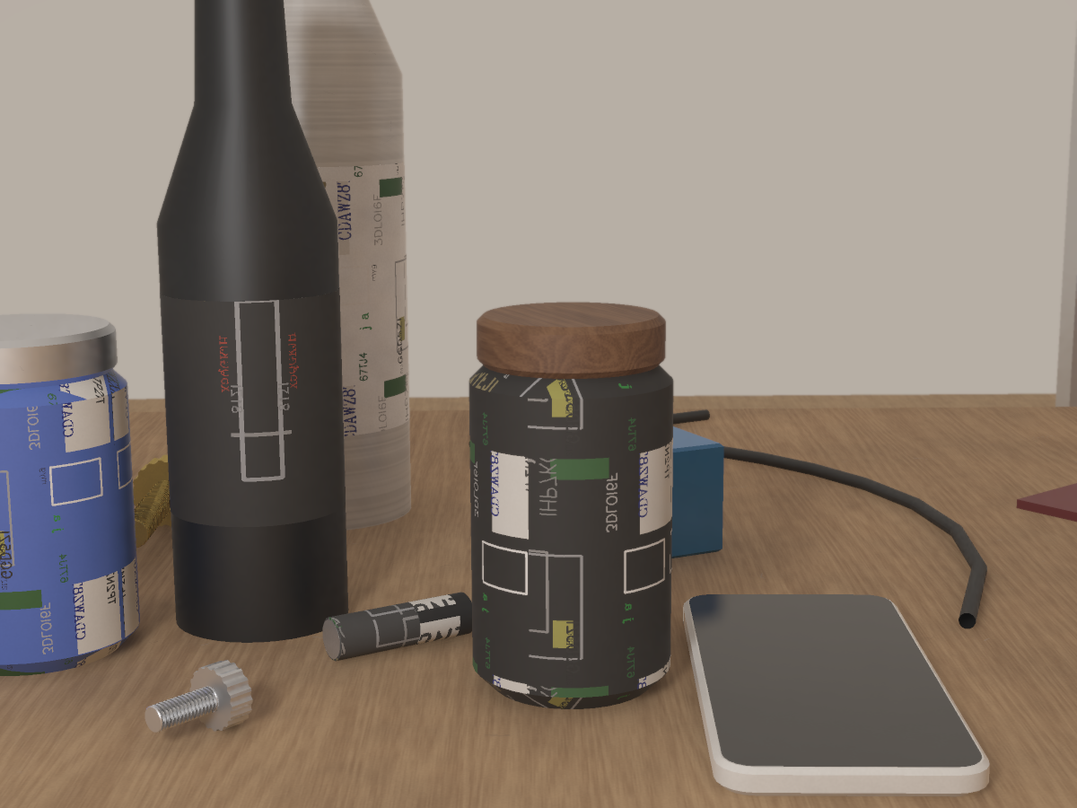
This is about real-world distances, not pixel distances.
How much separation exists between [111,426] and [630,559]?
172 mm

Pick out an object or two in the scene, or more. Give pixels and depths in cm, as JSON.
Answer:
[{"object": "battery", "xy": [397, 626], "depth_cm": 55.0}, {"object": "jar", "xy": [571, 503], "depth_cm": 48.6}]

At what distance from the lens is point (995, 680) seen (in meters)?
0.53

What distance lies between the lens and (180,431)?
55.9 cm

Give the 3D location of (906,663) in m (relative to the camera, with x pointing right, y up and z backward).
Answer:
(0.113, -0.080, -0.518)

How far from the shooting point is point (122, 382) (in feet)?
1.80

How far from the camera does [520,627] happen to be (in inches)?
19.57

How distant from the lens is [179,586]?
1.886ft

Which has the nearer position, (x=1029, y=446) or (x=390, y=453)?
(x=390, y=453)

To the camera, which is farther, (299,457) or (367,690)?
(299,457)

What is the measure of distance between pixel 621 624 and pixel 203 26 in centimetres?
23.4

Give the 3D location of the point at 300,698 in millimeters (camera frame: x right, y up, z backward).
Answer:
(-73, -90, -515)

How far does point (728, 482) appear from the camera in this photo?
0.78 m

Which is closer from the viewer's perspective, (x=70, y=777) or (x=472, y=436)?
(x=70, y=777)

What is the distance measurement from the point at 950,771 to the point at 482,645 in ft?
0.48

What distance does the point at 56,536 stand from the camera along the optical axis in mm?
525

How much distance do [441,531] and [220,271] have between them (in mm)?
196

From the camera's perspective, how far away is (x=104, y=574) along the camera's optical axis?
539 mm
